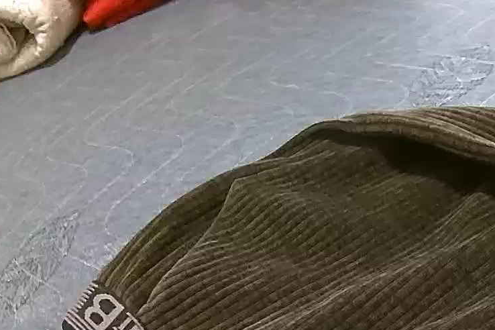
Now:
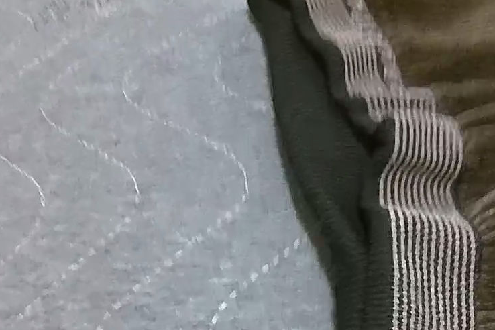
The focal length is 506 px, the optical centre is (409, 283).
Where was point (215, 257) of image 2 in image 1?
out of view
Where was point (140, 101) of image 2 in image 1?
out of view
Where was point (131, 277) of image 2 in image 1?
out of view
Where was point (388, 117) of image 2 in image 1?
out of view
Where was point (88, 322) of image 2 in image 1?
out of view
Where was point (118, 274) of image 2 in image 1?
out of view
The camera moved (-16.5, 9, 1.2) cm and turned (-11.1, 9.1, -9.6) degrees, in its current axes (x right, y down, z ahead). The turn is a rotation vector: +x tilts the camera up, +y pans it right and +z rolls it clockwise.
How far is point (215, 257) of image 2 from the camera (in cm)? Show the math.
Same point in image 1: out of view, so can't triangulate
Depth by eye ≈ 20.2 cm
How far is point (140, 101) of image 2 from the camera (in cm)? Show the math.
Same point in image 1: out of view, so can't triangulate
Depth by eye ≈ 22.5 cm
